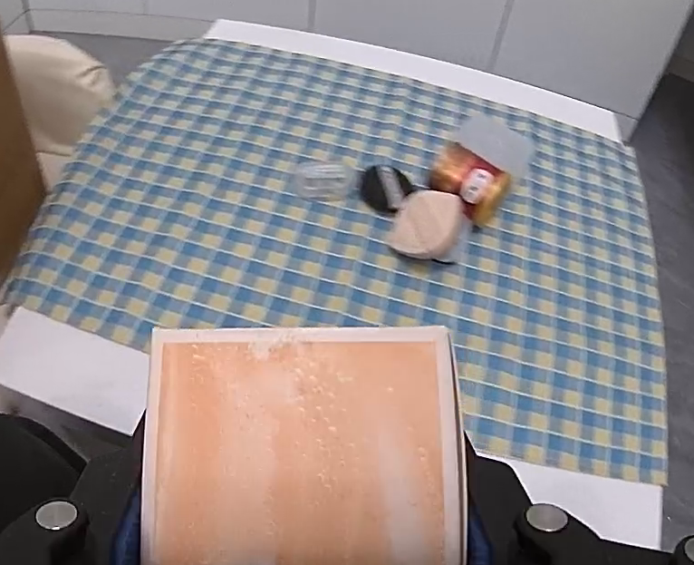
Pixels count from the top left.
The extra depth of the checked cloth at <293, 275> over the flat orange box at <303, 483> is thirty-seven centimetres.
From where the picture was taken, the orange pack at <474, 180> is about forty-seven centimetres away.
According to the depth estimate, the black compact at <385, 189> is forty-nine centimetres from the camera.
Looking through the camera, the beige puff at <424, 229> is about forty-five centimetres away.
